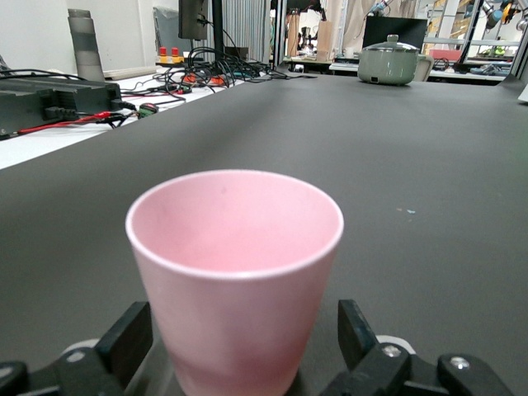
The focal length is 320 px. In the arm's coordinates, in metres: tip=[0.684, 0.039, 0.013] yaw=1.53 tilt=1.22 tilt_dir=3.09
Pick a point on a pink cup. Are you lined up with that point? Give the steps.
Pink cup: pixel (233, 247)
Going straight down, the gripper lands at: (246, 332)
Gap right in the picture ≈ -0.006 m
Gap up in the picture ≈ 0.006 m
Picture right, in the arm's axes = (cos(yaw), sin(yaw)) = (cos(1.53), sin(1.53)) = (0.041, 0.999)
Picture up, in the arm's axes = (-sin(yaw), cos(yaw)) = (-0.999, 0.041)
Move = gap right × picture right + gap up × picture up = -0.006 × (0.041, 0.999) + 0.006 × (-0.999, 0.041) = (-0.006, -0.006) m
Target = tip + move = (0.684, 0.039) + (-0.006, -0.006) = (0.678, 0.033) m
Length of the move = √((-0.006)² + (-0.006)²) = 0.008 m
Lined up (within 0.02 m)? 0.008 < 0.02, so yes
